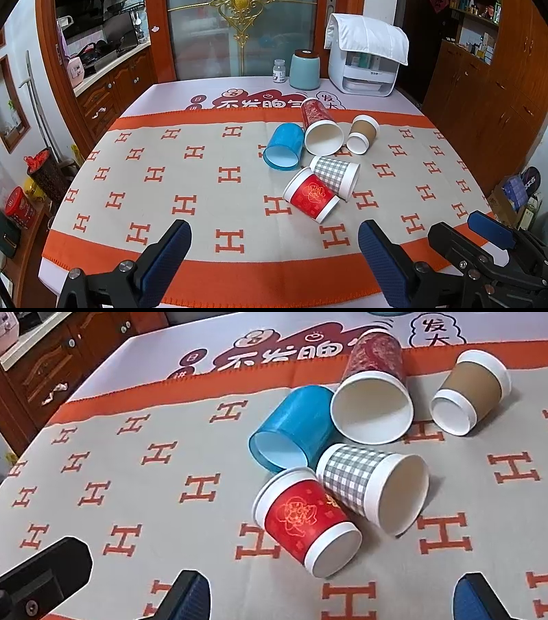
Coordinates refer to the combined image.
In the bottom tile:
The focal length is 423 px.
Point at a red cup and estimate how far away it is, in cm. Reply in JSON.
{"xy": [307, 520], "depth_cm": 35.1}
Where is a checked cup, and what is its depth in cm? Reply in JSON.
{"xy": [372, 485], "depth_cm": 35.9}
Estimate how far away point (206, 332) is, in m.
0.879
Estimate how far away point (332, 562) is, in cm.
36.1
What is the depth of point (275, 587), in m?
0.377
